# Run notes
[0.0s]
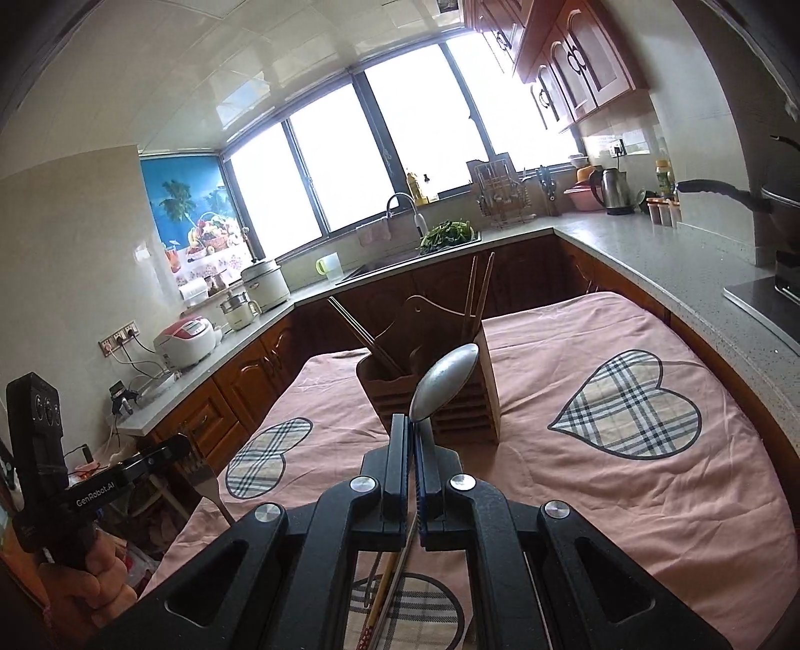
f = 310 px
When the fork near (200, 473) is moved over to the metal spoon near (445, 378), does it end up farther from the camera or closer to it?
closer

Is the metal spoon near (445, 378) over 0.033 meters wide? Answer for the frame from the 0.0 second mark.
no

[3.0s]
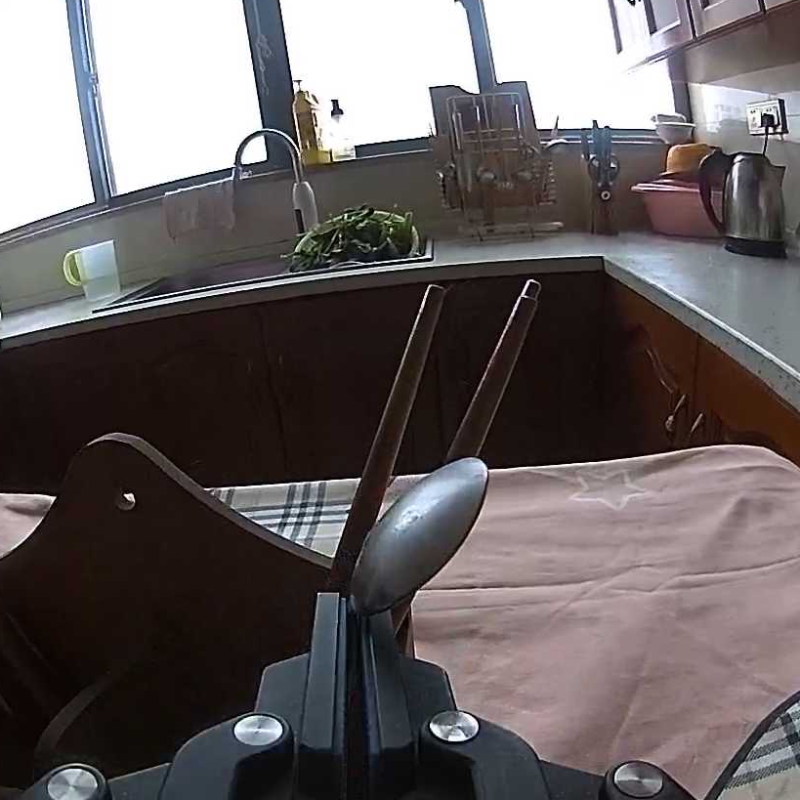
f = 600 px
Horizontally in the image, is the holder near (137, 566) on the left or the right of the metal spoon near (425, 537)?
left

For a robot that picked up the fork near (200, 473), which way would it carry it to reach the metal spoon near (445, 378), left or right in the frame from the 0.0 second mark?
right

